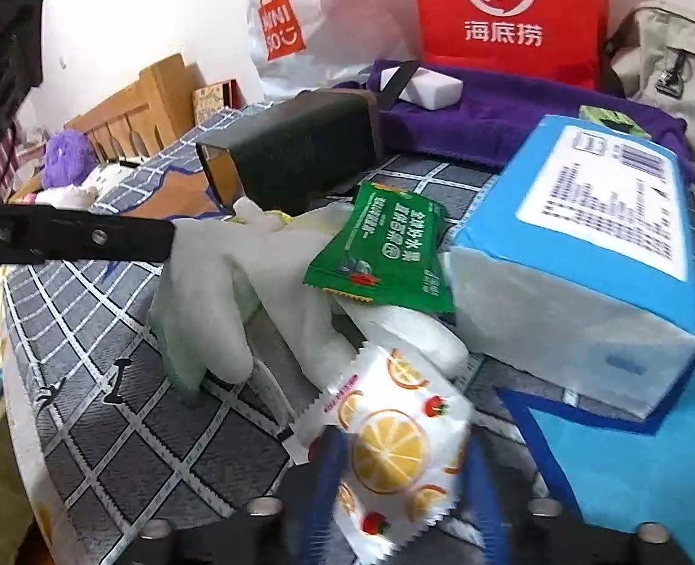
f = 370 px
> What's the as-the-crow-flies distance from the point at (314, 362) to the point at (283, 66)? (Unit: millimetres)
approx. 492 mm
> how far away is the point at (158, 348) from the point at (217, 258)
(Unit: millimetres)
approx. 79 mm
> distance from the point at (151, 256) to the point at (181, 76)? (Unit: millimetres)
approx. 961 mm
